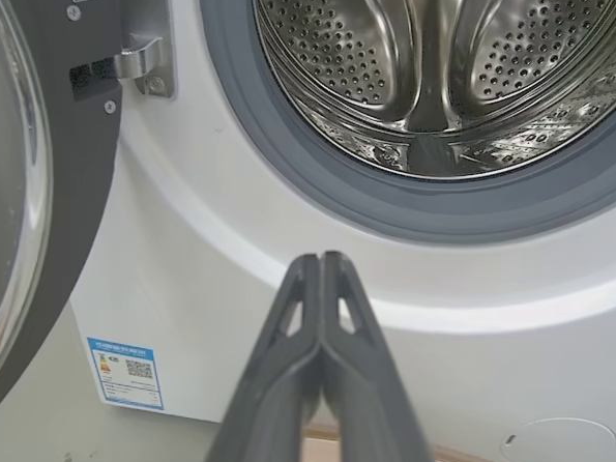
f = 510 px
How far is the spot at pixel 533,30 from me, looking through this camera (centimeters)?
Measured from the camera, the spot at pixel 533,30 is 66.2 centimeters away.

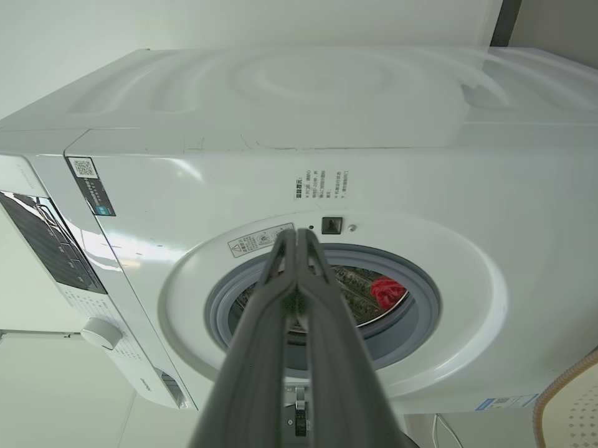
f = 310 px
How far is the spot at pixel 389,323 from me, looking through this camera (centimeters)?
Measured from the camera, the spot at pixel 389,323 is 57.5 centimeters away.

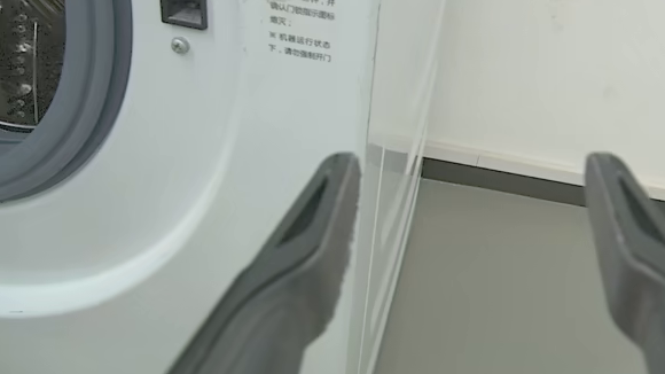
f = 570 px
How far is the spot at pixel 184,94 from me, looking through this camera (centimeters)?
Measured from the camera, the spot at pixel 184,94 is 32.9 centimeters away.

